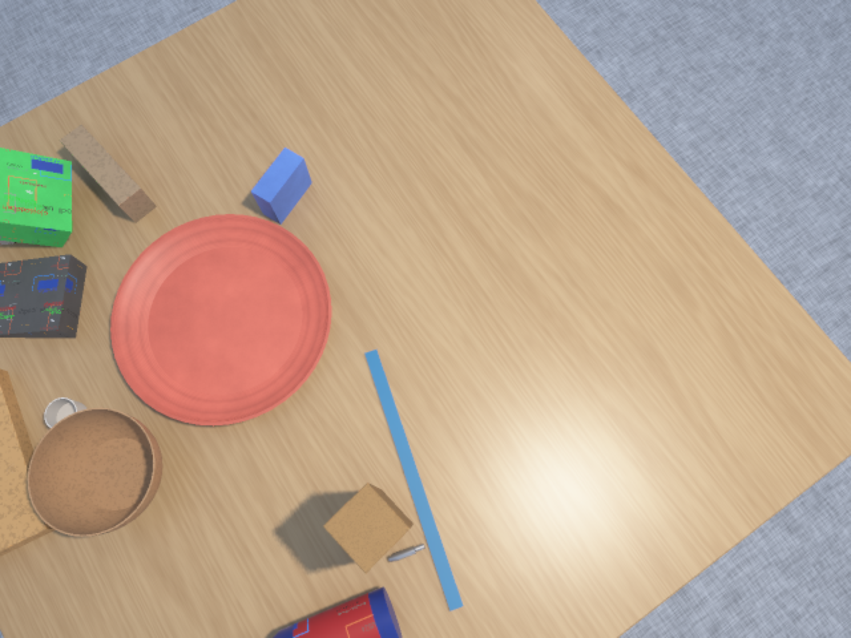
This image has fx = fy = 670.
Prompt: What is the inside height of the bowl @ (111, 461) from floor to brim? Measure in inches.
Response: Approx. 2.3 inches

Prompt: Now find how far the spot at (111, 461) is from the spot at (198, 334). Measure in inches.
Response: Approx. 6.2 inches

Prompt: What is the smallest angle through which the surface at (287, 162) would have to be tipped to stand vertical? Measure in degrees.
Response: Approx. 89°

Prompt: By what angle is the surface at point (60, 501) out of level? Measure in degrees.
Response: Approx. 67°

